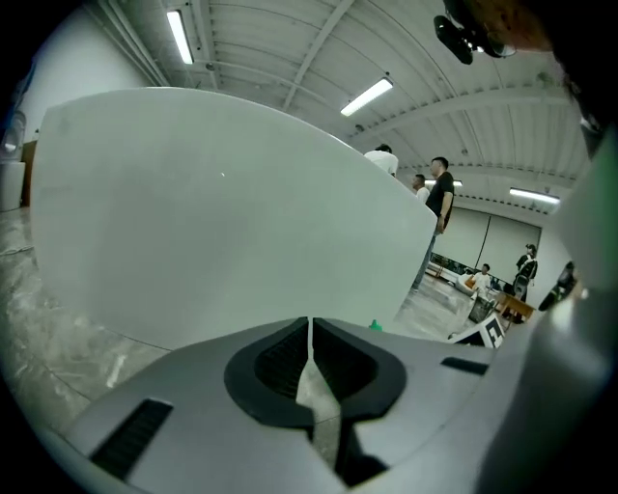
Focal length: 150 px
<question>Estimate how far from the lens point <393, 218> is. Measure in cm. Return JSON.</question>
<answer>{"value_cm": 34.5}</answer>
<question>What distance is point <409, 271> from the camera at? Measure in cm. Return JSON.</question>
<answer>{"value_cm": 45.9}</answer>
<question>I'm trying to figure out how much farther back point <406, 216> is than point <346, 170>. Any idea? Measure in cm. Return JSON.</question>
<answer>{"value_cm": 10.1}</answer>
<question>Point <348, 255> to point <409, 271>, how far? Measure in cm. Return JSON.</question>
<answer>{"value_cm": 31.3}</answer>
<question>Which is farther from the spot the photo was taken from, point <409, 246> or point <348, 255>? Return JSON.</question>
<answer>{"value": "point <409, 246>"}</answer>
